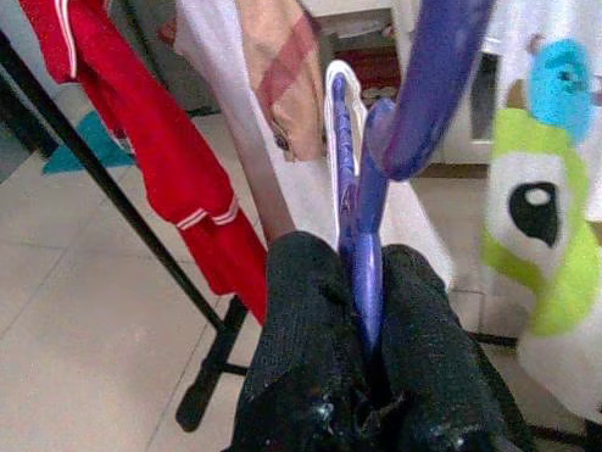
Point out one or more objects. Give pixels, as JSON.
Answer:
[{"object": "purple hanger", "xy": [360, 195]}]

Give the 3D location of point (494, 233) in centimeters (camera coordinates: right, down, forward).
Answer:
(19.8, 0.8, 50.0)

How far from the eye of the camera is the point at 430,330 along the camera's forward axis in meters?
0.068

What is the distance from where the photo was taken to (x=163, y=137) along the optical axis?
0.424 m

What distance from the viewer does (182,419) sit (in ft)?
2.963

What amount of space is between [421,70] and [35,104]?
0.598 meters

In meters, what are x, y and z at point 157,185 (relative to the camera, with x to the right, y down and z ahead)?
(-0.135, -0.038, 0.464)

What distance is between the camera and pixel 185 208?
0.482 metres

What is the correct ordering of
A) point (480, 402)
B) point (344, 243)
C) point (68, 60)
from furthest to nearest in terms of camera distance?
point (68, 60) → point (344, 243) → point (480, 402)

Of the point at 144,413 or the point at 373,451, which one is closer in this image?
the point at 373,451

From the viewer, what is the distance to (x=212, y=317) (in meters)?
0.955

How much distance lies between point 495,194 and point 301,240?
444mm

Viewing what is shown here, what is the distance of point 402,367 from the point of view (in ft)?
0.213

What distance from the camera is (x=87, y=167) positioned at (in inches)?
24.10

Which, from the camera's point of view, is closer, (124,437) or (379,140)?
(379,140)

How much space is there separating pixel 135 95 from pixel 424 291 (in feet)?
1.211

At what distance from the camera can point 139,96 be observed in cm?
39.4

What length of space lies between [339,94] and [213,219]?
1.164 ft
